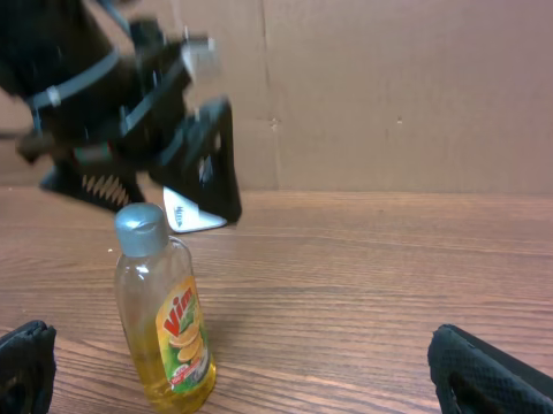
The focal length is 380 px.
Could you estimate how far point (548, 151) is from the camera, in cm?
About 54.3 centimetres.

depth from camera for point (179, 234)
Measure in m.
Around 0.538 metres.

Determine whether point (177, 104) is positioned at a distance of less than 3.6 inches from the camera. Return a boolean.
False

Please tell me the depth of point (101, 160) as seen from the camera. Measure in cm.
Approximately 19.5 centimetres.

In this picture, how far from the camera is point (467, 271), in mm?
It's 414 millimetres away.

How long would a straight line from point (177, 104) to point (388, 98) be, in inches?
Roughly 17.0 inches in a straight line.

